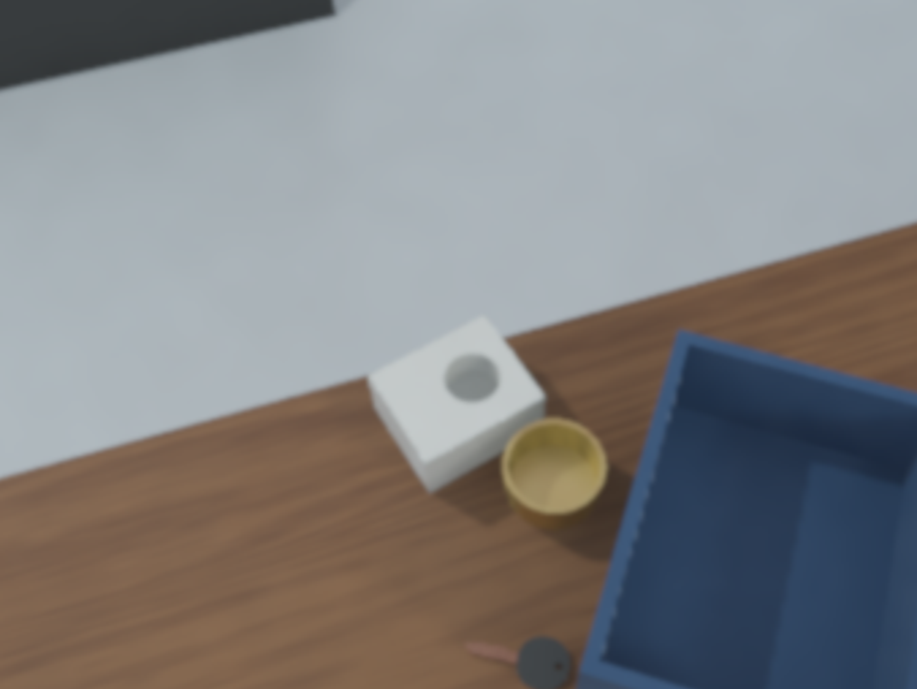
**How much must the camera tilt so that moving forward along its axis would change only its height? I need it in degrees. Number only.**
31

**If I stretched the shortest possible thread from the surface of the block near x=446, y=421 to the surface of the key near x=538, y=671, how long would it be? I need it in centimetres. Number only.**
8.5

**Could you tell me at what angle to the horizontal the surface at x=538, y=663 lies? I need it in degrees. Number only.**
0

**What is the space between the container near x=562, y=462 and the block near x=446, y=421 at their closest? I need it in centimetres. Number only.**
0.6

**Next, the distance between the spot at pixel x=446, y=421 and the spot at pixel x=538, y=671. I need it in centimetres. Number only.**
13.4

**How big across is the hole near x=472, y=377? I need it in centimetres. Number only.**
3.1

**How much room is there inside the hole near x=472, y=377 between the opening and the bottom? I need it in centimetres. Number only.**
2.3

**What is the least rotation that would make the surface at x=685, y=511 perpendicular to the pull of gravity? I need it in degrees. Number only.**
0

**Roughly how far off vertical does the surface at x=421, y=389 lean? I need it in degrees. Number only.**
90

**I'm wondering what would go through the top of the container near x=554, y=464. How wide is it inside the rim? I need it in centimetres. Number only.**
4.9

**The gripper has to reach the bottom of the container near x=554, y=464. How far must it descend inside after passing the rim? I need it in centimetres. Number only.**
2.3

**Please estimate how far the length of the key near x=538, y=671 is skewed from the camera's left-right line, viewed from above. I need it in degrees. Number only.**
3

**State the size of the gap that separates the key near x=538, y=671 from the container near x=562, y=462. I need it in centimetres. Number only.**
5.7

